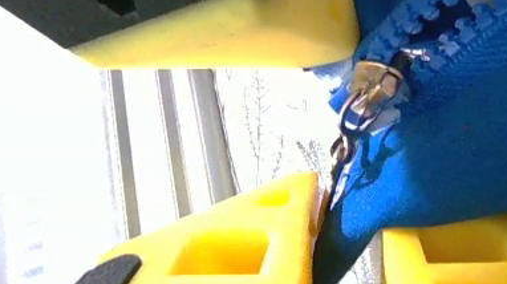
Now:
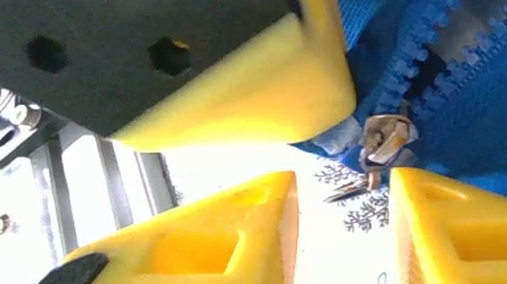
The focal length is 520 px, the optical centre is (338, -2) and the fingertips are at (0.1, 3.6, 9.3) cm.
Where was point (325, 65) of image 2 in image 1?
[299, 29]
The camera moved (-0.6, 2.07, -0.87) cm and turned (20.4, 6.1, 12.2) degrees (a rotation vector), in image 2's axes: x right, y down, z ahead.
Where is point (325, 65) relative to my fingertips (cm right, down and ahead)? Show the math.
In image 1: (299, 29)
Lens distortion: small
With the camera's turn undone = (299, 29) rotated by (-20.4, -6.1, -12.2) degrees = (266, 243)
Disparity in y = 243 - 65 = 178 px
Pixels from centre = 243 - (-2) = 245 px
Depth = (focal length × move down - pixels from centre × move ahead) / disparity = (520 × 2.07 - 245 × (-0.87)) / 178 = (1076.4 - (-213.15)) / 178 = 1289.55 / 178 = 7.2 cm
Right of the camera = (x - centre x) × depth / focal length = (325 - 338) × 7.2 / 520 = -0.2 cm
Down from the camera = (y - centre y) × depth / focal length = (65 - (-2)) × 7.2 / 520 = 0.9 cm
From the fingertips = (right, down, depth) - fingertips = (-0.2, 0.9, 7.2) - (0.1, 3.6, 9.3) = (-0.3, -2.7, -2.1) cm
Is that point where the fingertips would close? no
